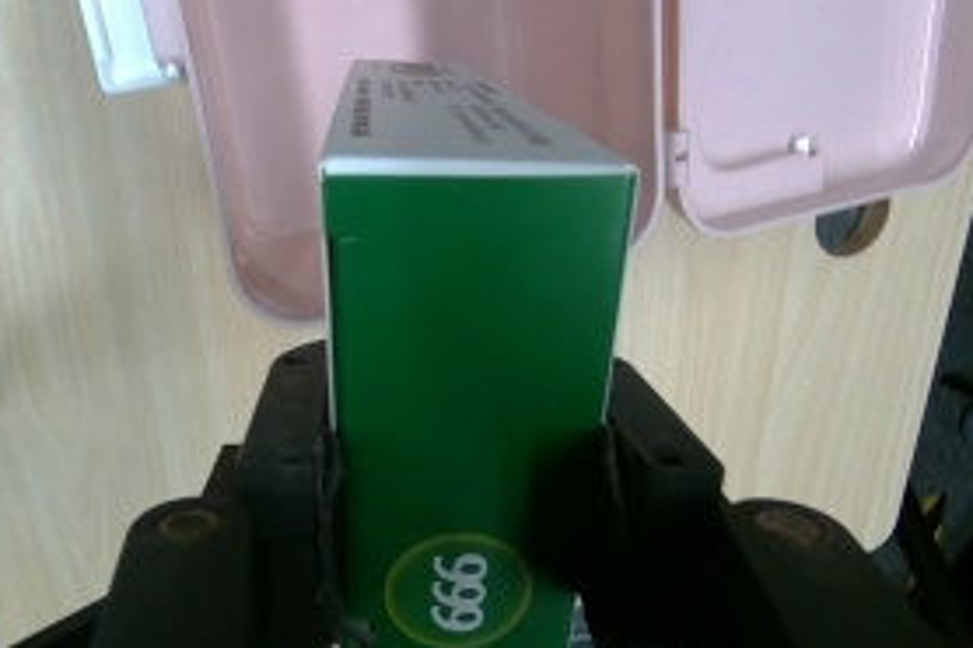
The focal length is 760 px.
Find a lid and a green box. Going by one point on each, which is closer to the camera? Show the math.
Lid: at (827, 54), depth ≈ 32.4 cm
Green box: at (477, 197), depth ≈ 7.1 cm
Depths: 7.1 < 32.4
Closer: green box
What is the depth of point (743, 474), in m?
0.496
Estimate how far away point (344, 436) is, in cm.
8.1
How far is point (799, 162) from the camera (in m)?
0.324
